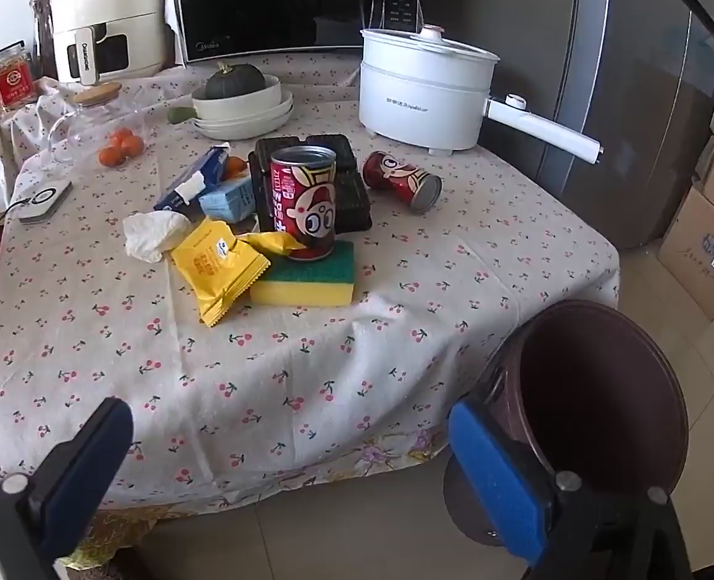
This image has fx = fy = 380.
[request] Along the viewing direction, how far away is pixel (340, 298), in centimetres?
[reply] In camera coordinates, pixel (340, 298) has a depth of 31.3 cm.
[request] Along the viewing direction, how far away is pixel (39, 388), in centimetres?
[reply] In camera coordinates, pixel (39, 388) has a depth of 22.0 cm.
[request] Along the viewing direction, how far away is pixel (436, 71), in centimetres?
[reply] In camera coordinates, pixel (436, 71) has a depth of 47.3 cm.
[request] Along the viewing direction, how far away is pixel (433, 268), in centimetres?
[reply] In camera coordinates, pixel (433, 268) has a depth of 35.3 cm.
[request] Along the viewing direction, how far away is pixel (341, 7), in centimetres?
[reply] In camera coordinates, pixel (341, 7) has a depth of 55.6 cm.
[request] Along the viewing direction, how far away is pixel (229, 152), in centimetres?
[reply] In camera coordinates, pixel (229, 152) has a depth of 51.8 cm.
